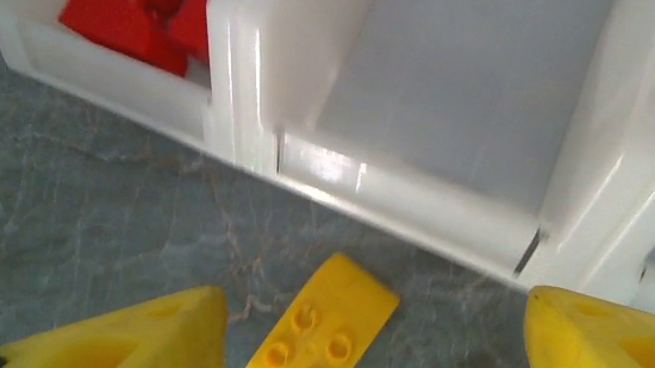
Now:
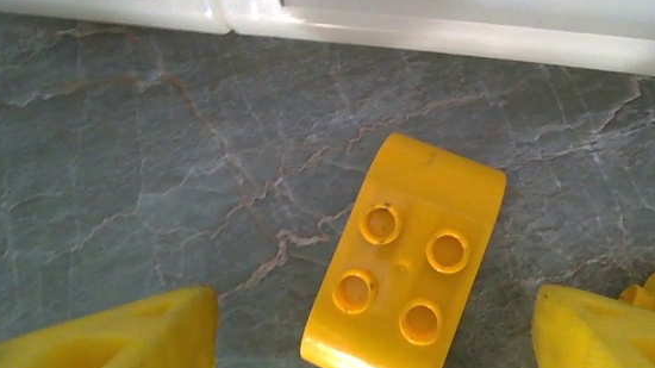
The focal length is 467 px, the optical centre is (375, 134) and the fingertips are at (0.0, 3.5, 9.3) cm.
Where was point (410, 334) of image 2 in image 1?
out of view
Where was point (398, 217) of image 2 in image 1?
[316, 317]
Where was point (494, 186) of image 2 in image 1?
[386, 309]
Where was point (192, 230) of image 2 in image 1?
[194, 278]
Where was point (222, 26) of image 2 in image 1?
[239, 168]
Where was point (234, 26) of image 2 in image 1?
[246, 171]
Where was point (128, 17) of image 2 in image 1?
[185, 142]
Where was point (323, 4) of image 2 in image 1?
[302, 179]
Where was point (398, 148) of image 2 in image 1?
[336, 264]
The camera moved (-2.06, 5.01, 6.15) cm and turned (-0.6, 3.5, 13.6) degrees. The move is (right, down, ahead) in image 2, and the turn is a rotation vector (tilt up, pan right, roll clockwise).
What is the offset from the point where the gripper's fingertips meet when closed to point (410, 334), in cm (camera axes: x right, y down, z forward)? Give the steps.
In image 1: out of view, so can't triangulate
Depth ≈ 10.1 cm
Right of the camera = (x - centre x) * depth / focal length = (410 - 375) * 10.1 / 467 = 0.8 cm
Down from the camera = (y - centre y) * depth / focal length = (334 - 134) * 10.1 / 467 = 4.3 cm
Offset = (right, down, depth) - fingertips = (0.8, 4.3, 10.1) - (0.0, 3.5, 9.3) = (0.8, 0.8, 0.8) cm
Would the fingertips close on that exact spot? maybe
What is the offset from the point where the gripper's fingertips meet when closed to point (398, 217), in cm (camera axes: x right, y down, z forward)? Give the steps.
In image 1: (316, 317)
Lens distortion: small
With the camera's turn undone = (316, 317) rotated by (0.6, -3.5, -13.6) degrees = (332, 325)
Parallax in y = 325 - 217 = 108 px
Pixels from centre = 325 - 134 = 191 px
Depth = (focal length * move down - pixels from centre * move ahead) / parallax = (467 * 5.01 - 191 * 6.15) / 108 = (2339.67 - 1174.65) / 108 = 1165.02 / 108 = 10.8 cm
Right of the camera = (x - centre x) * depth / focal length = (398 - 375) * 10.8 / 467 = 0.5 cm
Down from the camera = (y - centre y) * depth / focal length = (217 - 134) * 10.8 / 467 = 1.9 cm
Offset = (right, down, depth) - fingertips = (0.5, 1.9, 10.8) - (0.0, 3.5, 9.3) = (0.5, -1.6, 1.5) cm
Would the fingertips close on that exact spot? no
